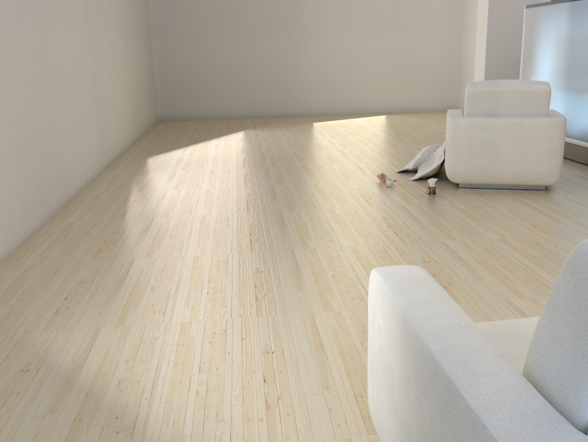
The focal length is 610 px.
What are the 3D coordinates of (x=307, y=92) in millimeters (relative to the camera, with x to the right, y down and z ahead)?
(240, -2279, 10847)

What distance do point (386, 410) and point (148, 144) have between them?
689 centimetres

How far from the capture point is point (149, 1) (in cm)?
1021

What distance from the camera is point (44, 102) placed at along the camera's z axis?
4369 mm

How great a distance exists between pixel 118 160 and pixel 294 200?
2.82 metres

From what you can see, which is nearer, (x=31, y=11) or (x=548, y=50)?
(x=31, y=11)

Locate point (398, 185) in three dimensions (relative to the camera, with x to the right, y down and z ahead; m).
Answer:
(0.88, -0.30, 5.11)

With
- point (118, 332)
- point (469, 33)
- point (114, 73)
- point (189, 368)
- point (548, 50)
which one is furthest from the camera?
point (469, 33)

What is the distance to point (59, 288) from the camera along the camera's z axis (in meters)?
3.03

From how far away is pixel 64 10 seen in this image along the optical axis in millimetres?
5015

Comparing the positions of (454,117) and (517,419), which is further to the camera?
(454,117)

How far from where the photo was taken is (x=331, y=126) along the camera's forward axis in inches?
365

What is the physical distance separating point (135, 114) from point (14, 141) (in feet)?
15.2

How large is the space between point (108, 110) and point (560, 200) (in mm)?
4581

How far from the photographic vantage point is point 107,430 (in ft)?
6.12

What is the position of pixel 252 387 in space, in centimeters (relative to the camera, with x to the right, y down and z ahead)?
(-14, 57, 208)

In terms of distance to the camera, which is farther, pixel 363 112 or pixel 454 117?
pixel 363 112

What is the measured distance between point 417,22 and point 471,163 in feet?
22.0

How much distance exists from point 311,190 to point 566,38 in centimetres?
321

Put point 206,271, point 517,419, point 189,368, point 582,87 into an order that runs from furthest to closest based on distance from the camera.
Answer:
1. point 582,87
2. point 206,271
3. point 189,368
4. point 517,419

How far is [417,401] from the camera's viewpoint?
1.19 metres

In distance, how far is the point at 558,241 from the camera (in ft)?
11.6

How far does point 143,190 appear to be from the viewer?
5.19m
